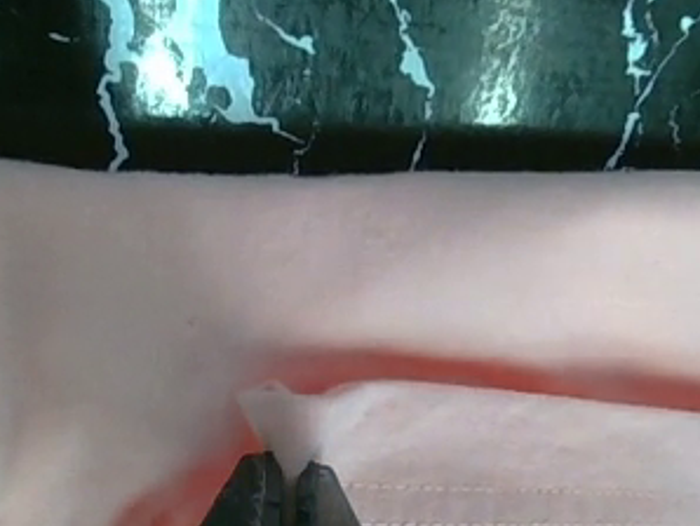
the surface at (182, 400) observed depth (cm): 14.7
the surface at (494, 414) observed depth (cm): 16.8
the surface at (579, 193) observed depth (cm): 16.2
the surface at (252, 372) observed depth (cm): 14.9
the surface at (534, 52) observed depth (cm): 16.6
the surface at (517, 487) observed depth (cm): 17.7
